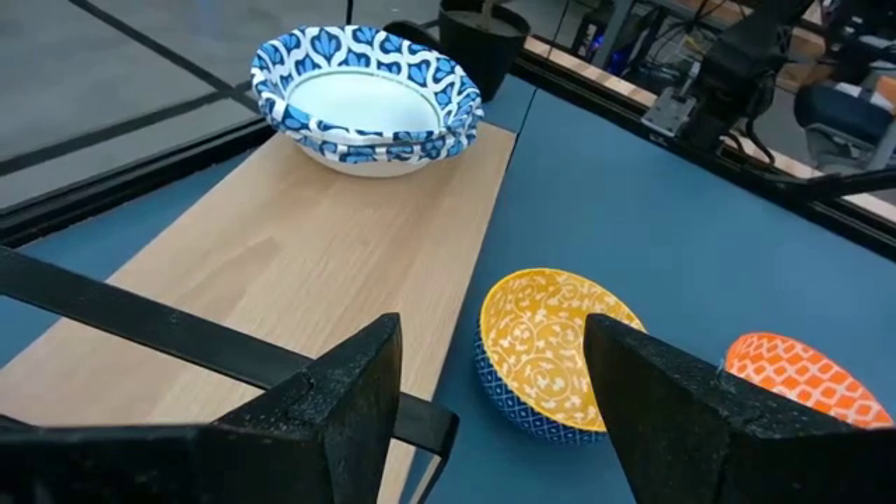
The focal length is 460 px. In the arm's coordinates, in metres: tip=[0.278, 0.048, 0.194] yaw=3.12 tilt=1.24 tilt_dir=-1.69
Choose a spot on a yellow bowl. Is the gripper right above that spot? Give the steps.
Yellow bowl: pixel (539, 303)
Where the gripper would land: below the picture
Offset right in the picture ~ 0.094 m
Offset up in the picture ~ 0.167 m
Picture right, in the arm's axes = (cos(yaw), sin(yaw)) = (cos(3.12), sin(3.12)) = (-1.000, 0.022)
Picture up, in the arm's axes = (-sin(yaw), cos(yaw)) = (-0.022, -1.000)
Move = offset right * picture right + offset up * picture up = 0.094 * (-1.000, 0.022) + 0.167 * (-0.022, -1.000) = (-0.098, -0.165) m
Target = tip + move = (0.278, 0.048) + (-0.098, -0.165) = (0.180, -0.117) m
Distance to move = sqrt((-0.098)**2 + (-0.165)**2) = 0.192 m
Lined up (within 0.02 m)? 0.192 >= 0.02, so no
